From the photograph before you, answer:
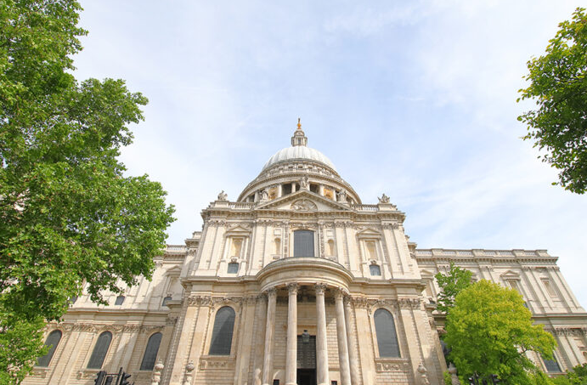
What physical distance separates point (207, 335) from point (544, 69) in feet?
81.2

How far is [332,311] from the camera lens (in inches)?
935

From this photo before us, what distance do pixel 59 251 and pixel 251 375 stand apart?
1560 cm

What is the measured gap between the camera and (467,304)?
2168 cm

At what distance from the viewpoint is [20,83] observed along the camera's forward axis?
31.8ft

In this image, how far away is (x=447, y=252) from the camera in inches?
1582

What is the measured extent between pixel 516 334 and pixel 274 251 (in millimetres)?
18390

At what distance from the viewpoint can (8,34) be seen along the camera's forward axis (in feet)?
34.4

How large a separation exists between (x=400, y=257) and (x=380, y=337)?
7072mm

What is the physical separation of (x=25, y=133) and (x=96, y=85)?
12.9ft

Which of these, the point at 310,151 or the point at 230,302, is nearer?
the point at 230,302

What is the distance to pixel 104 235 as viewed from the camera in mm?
13180

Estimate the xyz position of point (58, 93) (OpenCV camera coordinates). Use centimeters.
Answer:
(-952, -403, 1271)

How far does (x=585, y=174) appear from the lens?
1115 centimetres

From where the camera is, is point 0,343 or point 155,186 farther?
point 0,343

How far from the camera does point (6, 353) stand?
21.3 meters

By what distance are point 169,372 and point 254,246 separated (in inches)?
436

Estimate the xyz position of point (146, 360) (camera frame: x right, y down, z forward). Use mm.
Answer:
(-14311, 16417, 30285)

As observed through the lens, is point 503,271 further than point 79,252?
Yes

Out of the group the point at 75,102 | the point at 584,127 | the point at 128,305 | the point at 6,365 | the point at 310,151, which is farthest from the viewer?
the point at 310,151

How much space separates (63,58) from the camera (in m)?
12.8

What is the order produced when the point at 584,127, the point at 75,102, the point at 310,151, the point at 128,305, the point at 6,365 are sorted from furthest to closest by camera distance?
the point at 310,151, the point at 128,305, the point at 6,365, the point at 75,102, the point at 584,127

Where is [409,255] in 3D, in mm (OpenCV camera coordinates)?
(10308, 5594, 27440)
